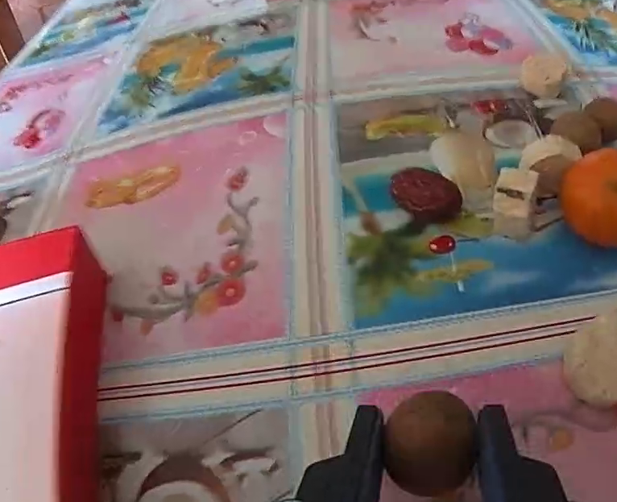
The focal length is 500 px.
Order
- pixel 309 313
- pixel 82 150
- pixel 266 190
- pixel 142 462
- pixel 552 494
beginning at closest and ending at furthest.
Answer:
1. pixel 552 494
2. pixel 142 462
3. pixel 309 313
4. pixel 266 190
5. pixel 82 150

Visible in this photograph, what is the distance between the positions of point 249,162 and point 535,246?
128 mm

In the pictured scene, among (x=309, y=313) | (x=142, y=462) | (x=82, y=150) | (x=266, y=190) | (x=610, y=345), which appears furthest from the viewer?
(x=82, y=150)

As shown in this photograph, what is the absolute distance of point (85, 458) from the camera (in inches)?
5.25

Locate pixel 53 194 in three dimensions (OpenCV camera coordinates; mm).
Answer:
(-140, -33, 243)

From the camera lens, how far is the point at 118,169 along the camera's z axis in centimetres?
24.1

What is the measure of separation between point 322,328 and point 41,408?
108 millimetres

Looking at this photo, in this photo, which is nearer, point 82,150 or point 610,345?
point 610,345

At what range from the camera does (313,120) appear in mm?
232

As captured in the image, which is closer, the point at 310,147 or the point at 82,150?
the point at 310,147

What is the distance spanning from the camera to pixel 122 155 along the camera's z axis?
0.818 feet

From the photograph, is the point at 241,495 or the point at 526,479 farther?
the point at 241,495

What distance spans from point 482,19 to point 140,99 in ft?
0.721

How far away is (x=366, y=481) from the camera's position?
0.279ft

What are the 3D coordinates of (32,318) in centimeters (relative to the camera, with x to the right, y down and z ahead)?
(-11.7, 2.4, 18.3)

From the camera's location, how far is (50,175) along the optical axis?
0.842 feet

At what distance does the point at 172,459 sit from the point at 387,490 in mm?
66

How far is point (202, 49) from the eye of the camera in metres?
0.313

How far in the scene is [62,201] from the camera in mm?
237

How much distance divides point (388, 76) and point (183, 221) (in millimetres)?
129

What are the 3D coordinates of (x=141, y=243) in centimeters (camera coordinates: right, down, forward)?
(-7.2, -0.4, 20.3)

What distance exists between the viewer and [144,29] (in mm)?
369

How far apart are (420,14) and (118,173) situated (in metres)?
0.212
